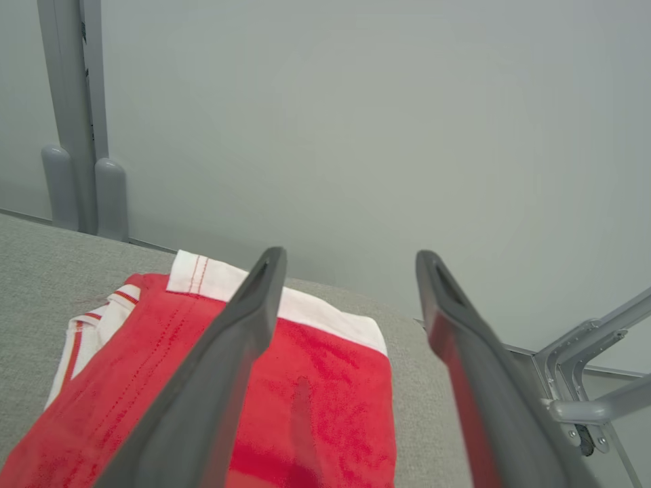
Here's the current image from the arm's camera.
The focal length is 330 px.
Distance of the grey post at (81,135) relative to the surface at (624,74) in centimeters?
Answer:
73.8
